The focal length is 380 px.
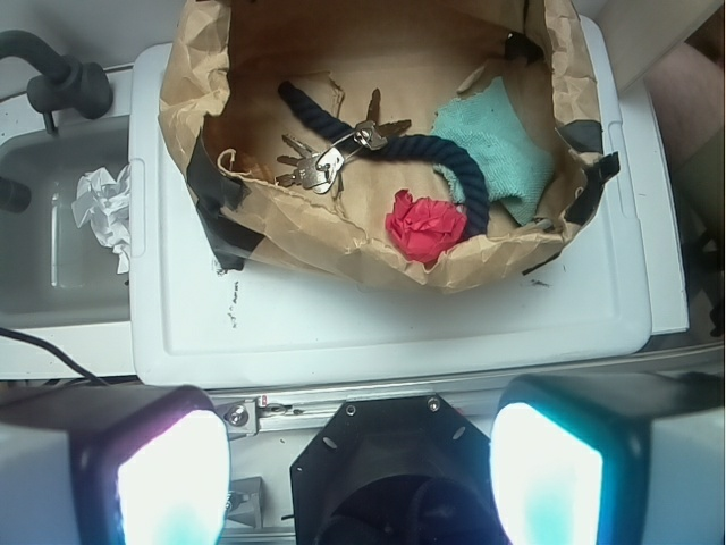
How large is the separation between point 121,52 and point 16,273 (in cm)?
21.6

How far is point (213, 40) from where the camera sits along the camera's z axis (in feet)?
0.646

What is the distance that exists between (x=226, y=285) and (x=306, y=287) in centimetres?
6.4

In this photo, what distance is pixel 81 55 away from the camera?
305 millimetres

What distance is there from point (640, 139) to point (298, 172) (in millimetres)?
290

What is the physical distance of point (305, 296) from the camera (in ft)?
0.956

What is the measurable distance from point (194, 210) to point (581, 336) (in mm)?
320

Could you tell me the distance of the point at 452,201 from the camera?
0.969ft

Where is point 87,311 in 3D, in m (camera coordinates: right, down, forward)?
(-0.214, 0.028, 0.301)

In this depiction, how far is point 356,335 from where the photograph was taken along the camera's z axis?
0.287m

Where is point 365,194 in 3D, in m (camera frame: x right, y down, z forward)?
(0.016, -0.066, 0.297)

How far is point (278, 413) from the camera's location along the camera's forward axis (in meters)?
0.283

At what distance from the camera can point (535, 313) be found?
28.4 cm

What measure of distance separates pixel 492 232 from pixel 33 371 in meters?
0.395

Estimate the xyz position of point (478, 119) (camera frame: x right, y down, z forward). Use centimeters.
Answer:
(10.6, -12.6, 29.3)

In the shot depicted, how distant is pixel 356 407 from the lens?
0.274 m

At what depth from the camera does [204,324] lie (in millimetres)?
292

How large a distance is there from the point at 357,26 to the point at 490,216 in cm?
18.4
